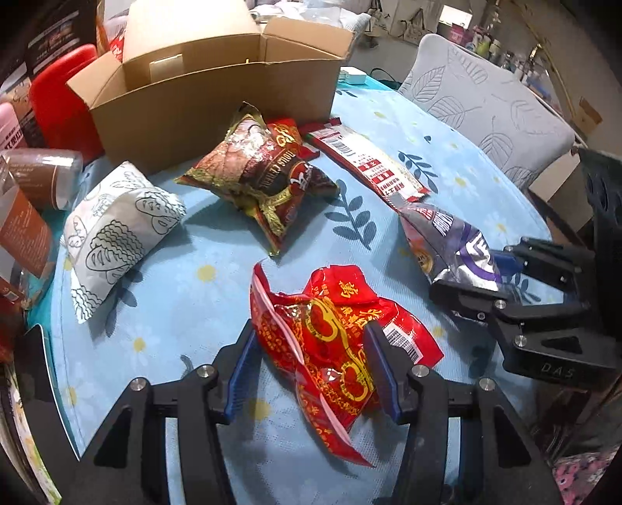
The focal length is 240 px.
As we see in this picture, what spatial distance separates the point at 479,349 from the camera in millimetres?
129

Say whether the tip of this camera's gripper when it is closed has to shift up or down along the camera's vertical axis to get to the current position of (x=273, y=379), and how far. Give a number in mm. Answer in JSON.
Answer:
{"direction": "down", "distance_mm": 25}

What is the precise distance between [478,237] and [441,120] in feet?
1.585

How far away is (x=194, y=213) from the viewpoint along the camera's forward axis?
0.156 m

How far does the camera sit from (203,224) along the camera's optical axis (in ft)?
0.499

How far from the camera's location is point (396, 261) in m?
0.158

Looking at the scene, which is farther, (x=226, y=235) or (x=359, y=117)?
(x=359, y=117)

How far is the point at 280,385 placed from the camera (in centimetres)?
10.9

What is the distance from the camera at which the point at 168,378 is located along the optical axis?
0.329 feet

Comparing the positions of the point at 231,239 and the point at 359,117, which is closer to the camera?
the point at 231,239

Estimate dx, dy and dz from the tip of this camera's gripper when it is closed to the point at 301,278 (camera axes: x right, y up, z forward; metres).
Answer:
(-0.005, 0.025, 0.011)

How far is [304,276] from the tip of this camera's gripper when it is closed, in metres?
0.030

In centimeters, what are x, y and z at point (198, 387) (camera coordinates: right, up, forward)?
(-3.8, -4.2, 6.6)

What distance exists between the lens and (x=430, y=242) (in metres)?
0.126

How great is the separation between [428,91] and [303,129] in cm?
45.6

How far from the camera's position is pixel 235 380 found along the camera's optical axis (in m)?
0.074

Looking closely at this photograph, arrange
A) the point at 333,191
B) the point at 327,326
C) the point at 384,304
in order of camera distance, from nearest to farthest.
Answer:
the point at 327,326 < the point at 384,304 < the point at 333,191

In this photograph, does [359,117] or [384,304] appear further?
[359,117]

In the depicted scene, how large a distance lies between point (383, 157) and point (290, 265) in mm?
147

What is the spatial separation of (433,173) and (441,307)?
0.161 m

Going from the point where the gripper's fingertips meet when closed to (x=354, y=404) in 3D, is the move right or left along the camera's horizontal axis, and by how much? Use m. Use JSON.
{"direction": "right", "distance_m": 0.020}

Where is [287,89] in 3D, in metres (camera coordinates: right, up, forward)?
(-0.019, 0.156, 0.173)

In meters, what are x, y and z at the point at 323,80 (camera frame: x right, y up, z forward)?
(0.013, 0.177, 0.183)

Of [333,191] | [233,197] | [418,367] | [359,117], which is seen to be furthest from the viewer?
[359,117]

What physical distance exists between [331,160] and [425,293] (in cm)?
14.2

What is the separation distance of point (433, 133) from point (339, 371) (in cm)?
35.5

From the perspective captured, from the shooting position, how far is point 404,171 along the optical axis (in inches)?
8.11
